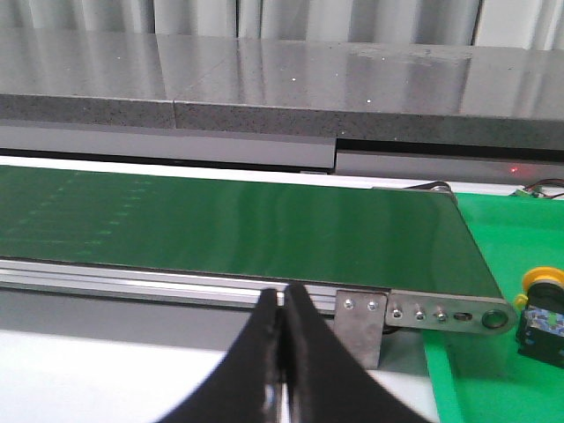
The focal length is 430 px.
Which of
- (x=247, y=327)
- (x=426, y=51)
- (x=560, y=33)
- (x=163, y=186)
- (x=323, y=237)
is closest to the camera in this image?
(x=247, y=327)

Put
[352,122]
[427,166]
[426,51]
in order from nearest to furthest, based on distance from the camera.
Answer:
[352,122] → [427,166] → [426,51]

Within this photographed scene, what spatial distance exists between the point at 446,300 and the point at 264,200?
0.178 meters

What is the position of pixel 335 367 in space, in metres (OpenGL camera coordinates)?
(0.010, -0.029, -0.075)

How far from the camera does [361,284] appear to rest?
292mm

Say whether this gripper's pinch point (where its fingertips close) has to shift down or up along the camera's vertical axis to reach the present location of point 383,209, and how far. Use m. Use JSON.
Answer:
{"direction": "up", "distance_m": 0.025}

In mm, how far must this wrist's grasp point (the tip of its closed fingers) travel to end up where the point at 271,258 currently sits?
200

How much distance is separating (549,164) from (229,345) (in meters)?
0.491

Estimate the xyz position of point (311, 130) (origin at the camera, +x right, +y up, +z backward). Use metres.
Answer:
(0.043, 0.093, -0.575)

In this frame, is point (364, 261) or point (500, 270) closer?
point (364, 261)

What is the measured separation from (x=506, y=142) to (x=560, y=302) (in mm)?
274

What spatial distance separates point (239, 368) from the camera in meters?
0.076

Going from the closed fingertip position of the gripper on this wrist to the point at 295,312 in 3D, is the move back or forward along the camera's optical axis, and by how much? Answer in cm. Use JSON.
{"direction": "back", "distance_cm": 2.0}

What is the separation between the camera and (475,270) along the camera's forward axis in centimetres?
30.9

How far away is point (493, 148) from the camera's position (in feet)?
1.931

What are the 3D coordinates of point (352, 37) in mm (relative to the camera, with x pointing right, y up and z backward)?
(184, 409, -1088)

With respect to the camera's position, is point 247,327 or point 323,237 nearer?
point 247,327

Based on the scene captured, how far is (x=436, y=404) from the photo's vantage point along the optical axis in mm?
263

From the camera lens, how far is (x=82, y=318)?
0.358 meters

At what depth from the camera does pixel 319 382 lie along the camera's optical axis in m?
0.071

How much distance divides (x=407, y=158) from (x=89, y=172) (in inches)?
15.79

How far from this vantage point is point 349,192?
412 millimetres

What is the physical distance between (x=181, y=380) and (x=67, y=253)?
0.404 feet

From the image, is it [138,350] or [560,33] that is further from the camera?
[560,33]

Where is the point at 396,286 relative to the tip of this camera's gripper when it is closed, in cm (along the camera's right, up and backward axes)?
(7.5, -2.5, -17.4)

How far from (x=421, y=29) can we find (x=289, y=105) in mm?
656

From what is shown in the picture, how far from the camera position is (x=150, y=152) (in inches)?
24.61
